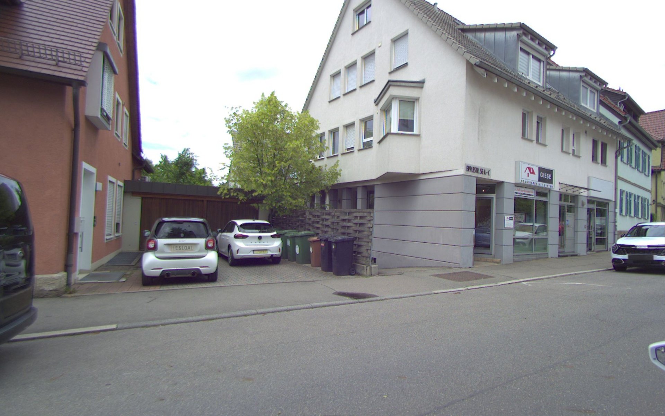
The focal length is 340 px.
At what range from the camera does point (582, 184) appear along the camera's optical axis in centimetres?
1474

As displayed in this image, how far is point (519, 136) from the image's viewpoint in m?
13.1

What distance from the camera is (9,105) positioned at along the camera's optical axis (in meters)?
6.21

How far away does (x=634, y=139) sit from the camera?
22648 millimetres

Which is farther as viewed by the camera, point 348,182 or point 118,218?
point 348,182

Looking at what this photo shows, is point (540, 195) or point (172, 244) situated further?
point (540, 195)

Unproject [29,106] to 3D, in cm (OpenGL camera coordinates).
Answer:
(-565, 185, -631)

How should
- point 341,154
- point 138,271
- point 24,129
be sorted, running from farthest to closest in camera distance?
point 341,154
point 138,271
point 24,129

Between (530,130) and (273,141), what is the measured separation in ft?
33.7

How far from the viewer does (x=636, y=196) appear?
23.2m

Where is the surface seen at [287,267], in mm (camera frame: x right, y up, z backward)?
(-1421, -1648, -10316)

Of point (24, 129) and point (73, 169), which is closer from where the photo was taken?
point (24, 129)

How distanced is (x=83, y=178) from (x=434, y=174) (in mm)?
10472

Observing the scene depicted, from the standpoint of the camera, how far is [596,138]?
58.0 feet

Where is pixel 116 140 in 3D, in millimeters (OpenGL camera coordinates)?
(-7743, 2376, -12090)

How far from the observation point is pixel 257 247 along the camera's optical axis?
11.0 meters

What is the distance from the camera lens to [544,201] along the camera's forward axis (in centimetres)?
1444

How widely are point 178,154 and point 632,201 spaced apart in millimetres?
28809

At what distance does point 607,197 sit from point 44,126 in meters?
23.7

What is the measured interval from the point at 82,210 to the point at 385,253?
10.1 metres

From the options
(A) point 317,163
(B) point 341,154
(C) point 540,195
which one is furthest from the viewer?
(A) point 317,163

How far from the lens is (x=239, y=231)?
35.8ft

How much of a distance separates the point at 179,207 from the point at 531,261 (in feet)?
46.4
